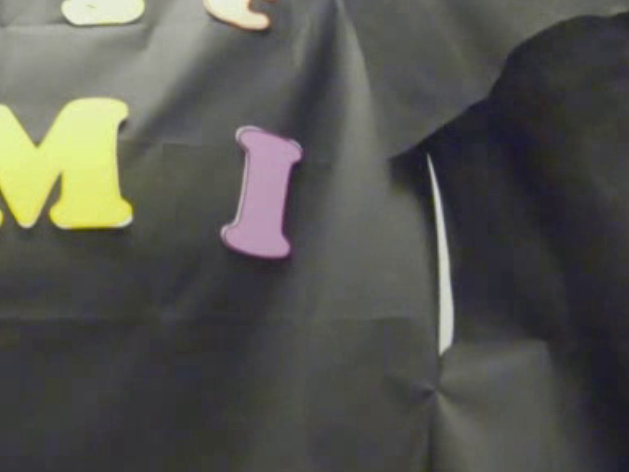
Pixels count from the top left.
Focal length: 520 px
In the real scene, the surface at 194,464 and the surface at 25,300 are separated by 47.7 cm, point to point.
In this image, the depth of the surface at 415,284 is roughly 92.4 cm.
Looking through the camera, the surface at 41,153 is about 86.8 cm away.
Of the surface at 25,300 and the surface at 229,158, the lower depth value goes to the surface at 25,300.
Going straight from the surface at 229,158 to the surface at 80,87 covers 33.3 cm.
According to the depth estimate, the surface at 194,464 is 87.4 cm from the camera.
